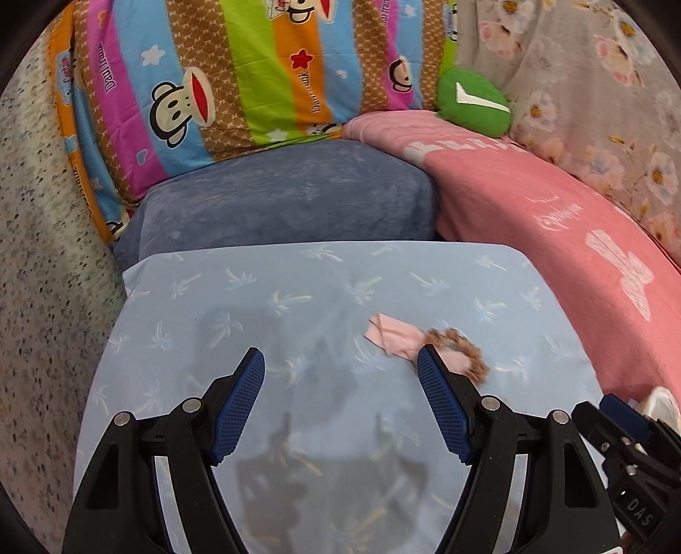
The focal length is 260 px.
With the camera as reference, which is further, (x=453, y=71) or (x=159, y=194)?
(x=453, y=71)

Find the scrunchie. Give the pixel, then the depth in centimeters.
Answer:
(462,354), 24.2 centimeters

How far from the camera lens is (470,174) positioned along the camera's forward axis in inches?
20.08

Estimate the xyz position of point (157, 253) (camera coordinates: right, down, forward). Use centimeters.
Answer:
(-33.2, -5.9, 38.6)

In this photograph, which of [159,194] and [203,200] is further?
[159,194]

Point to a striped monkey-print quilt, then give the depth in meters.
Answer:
[234, 73], 0.475 meters

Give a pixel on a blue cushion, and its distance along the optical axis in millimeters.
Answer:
(277,200), 490 millimeters

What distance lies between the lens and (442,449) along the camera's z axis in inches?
7.43

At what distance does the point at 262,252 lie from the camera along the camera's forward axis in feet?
1.223

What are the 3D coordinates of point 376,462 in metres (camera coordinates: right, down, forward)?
(0.029, 0.148, 0.185)

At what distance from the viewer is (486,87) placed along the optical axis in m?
0.760

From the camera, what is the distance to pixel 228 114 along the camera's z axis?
1.845 ft

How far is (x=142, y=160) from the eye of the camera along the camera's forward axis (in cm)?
49.3

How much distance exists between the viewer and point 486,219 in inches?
19.33

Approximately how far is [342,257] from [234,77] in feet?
1.946

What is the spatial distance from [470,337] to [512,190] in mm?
389

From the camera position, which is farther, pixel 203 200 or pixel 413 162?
pixel 413 162

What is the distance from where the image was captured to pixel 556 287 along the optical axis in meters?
0.371

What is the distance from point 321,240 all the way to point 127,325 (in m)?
0.388

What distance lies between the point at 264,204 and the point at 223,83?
407 millimetres
